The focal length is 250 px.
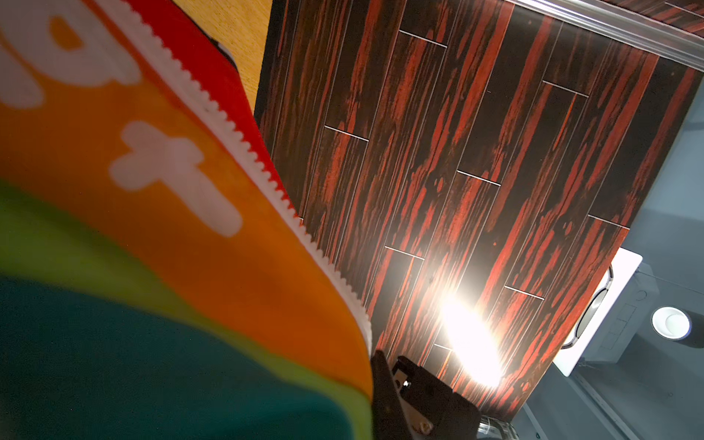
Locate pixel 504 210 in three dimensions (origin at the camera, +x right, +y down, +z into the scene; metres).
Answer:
(0.379, -0.021, 0.603)

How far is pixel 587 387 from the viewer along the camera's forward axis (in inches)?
73.51

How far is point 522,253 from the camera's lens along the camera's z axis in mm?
621

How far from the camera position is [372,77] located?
57.3cm

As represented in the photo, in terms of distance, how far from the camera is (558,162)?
568mm

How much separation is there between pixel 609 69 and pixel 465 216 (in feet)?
1.381

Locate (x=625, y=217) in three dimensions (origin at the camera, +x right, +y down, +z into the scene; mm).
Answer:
(671, -6, 577)

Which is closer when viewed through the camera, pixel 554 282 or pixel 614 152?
pixel 614 152

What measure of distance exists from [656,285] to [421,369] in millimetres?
2534

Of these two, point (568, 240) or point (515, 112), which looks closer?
point (515, 112)

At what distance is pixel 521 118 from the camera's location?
1.830 feet

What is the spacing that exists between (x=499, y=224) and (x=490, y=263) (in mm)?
98

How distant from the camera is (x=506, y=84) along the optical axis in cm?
54.8

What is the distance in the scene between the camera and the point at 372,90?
1.900ft

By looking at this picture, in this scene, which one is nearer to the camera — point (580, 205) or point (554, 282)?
point (580, 205)

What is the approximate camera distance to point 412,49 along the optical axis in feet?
1.816

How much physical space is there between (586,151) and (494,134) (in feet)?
0.712
